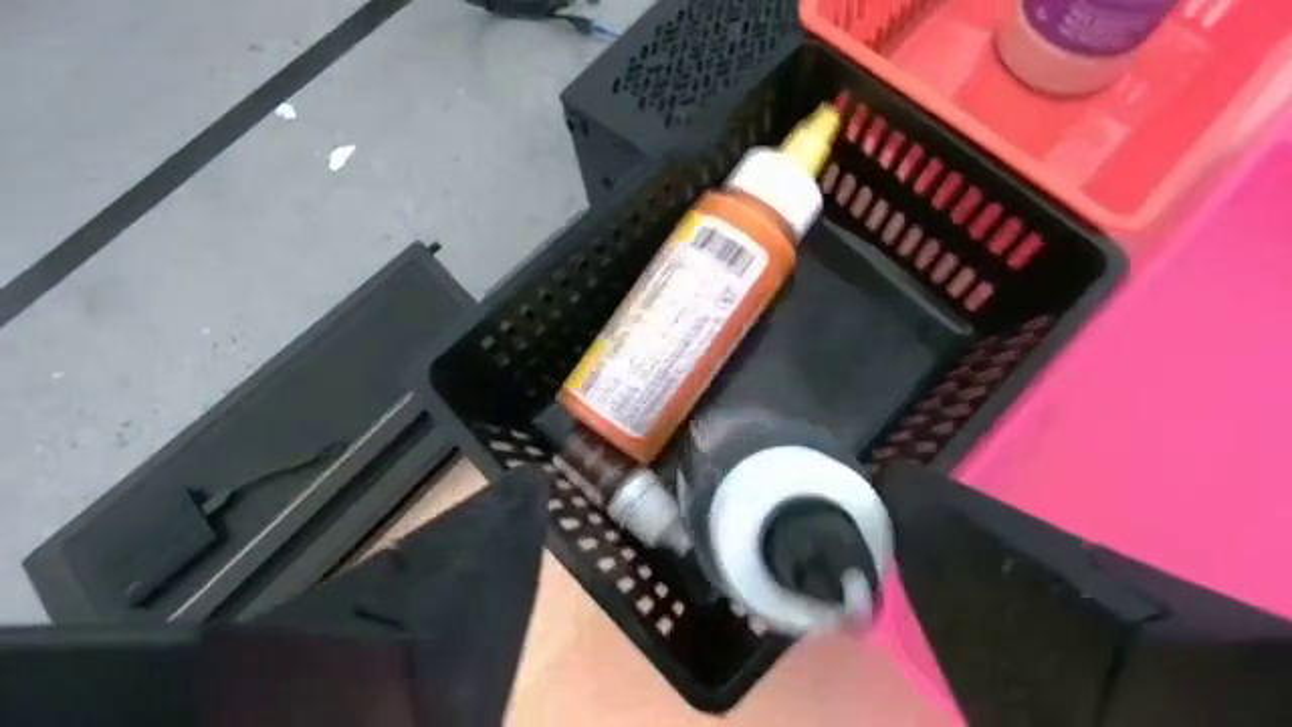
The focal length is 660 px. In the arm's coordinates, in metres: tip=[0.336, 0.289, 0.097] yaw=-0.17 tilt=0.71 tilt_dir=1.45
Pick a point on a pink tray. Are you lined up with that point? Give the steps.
Pink tray: pixel (1137, 451)
Spot straight below the gripper: (712, 484)
Offset right in the image ≈ 0.137 m
Offset up in the image ≈ 0.027 m
Image right, in the arm's axes = (cos(yaw), sin(yaw)) = (cos(-0.17), sin(-0.17)) = (0.986, -0.169)
Image up, in the arm's axes = (-sin(yaw), cos(yaw)) = (0.169, 0.986)
Move = offset right · image right + offset up · image up = 0.137 · (0.986, -0.169) + 0.027 · (0.169, 0.986) = (0.140, 0.003) m
New position = tip + move = (0.336, 0.289) + (0.140, 0.003) = (0.476, 0.292) m
Length of the move = √(0.140² + 0.003²) = 0.140 m
Lined up (within 0.02 m)? 0.140 ≥ 0.02, so no
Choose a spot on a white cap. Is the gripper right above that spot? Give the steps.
White cap: pixel (770, 174)
Spot straight below the gripper: (712, 484)
Offset right in the image ≈ 0.022 m
Offset up in the image ≈ 0.097 m
Image right, in the arm's axes = (cos(yaw), sin(yaw)) = (cos(-0.17), sin(-0.17)) = (0.986, -0.169)
Image up, in the arm's axes = (-sin(yaw), cos(yaw)) = (0.169, 0.986)
Move = offset right · image right + offset up · image up = 0.022 · (0.986, -0.169) + 0.097 · (0.169, 0.986) = (0.038, 0.092) m
New position = tip + move = (0.336, 0.289) + (0.038, 0.092) = (0.374, 0.381) m
Length of the move = √(0.038² + 0.092²) = 0.100 m
Lined up (within 0.02 m)? 0.100 ≥ 0.02, so no
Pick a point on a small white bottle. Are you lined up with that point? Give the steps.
Small white bottle: pixel (1070, 41)
Spot straight below the gripper: (712, 484)
Offset right in the image ≈ 0.127 m
Offset up in the image ≈ 0.158 m
Image right, in the arm's axes = (cos(yaw), sin(yaw)) = (cos(-0.17), sin(-0.17)) = (0.986, -0.169)
Image up, in the arm's axes = (-sin(yaw), cos(yaw)) = (0.169, 0.986)
Move = offset right · image right + offset up · image up = 0.127 · (0.986, -0.169) + 0.158 · (0.169, 0.986) = (0.152, 0.134) m
New position = tip + move = (0.336, 0.289) + (0.152, 0.134) = (0.488, 0.423) m
Length of the move = √(0.152² + 0.134²) = 0.203 m
Lined up (within 0.02 m)? 0.203 ≥ 0.02, so no
